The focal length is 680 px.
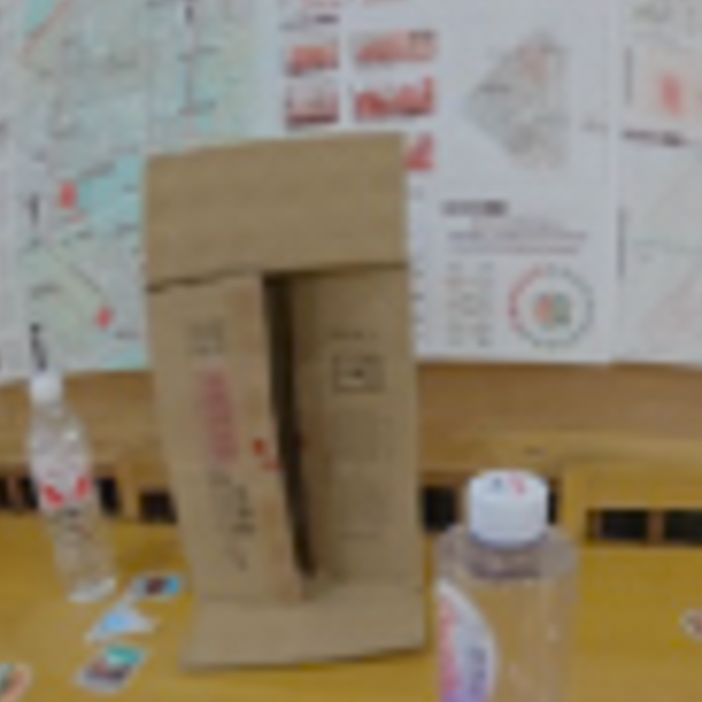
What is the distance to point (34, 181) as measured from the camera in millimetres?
808

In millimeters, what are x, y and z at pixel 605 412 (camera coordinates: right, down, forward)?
(272, 60, 690)

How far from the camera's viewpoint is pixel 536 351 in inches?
26.68

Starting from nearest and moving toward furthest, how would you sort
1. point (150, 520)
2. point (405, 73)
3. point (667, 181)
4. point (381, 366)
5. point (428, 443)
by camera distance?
point (381, 366) → point (667, 181) → point (405, 73) → point (428, 443) → point (150, 520)

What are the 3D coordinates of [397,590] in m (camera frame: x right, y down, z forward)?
(0.040, 0.218, 0.594)

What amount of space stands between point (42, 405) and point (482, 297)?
17.50 inches

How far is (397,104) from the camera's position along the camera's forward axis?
0.675 m

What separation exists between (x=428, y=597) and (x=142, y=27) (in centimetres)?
74.5

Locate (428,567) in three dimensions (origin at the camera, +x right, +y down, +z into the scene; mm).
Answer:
(76, 217, 656)

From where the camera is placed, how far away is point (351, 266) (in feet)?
1.794

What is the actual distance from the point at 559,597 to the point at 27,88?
0.904 meters

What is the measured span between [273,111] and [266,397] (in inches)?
13.68

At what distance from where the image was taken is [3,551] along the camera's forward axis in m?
0.762

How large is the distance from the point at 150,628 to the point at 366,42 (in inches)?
24.42

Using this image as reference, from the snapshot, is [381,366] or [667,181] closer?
[381,366]

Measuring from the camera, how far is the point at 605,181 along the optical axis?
632 millimetres

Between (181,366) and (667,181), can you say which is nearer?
(181,366)

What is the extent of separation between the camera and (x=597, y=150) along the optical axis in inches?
24.74

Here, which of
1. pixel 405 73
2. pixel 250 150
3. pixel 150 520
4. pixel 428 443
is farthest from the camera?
pixel 150 520

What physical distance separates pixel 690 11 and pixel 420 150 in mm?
322

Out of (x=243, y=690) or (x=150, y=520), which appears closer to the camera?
(x=243, y=690)

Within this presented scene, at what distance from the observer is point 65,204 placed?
0.801m

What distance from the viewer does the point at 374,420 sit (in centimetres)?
58.4
